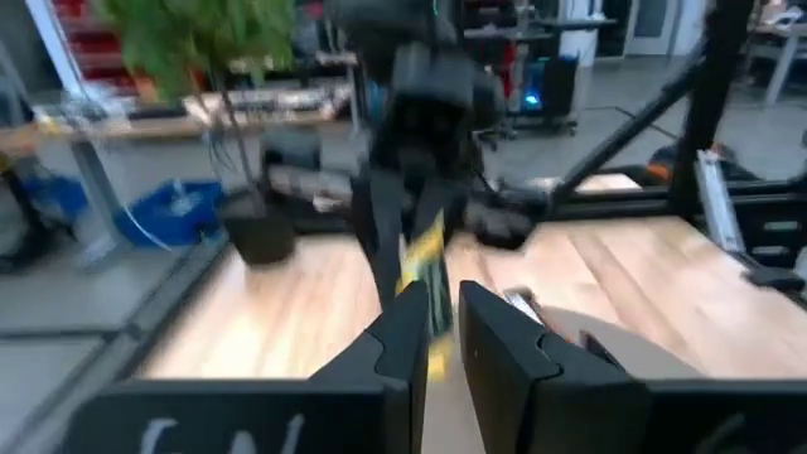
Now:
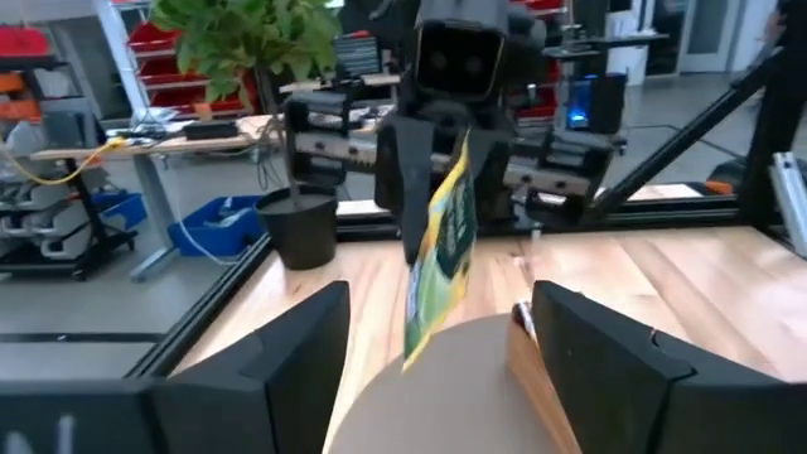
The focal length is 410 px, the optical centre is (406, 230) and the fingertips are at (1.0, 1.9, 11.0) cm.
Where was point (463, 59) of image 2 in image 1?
[432, 117]
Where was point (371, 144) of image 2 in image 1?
[344, 187]
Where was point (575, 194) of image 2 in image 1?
[517, 229]
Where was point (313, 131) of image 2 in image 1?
[286, 165]
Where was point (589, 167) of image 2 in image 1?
[530, 209]
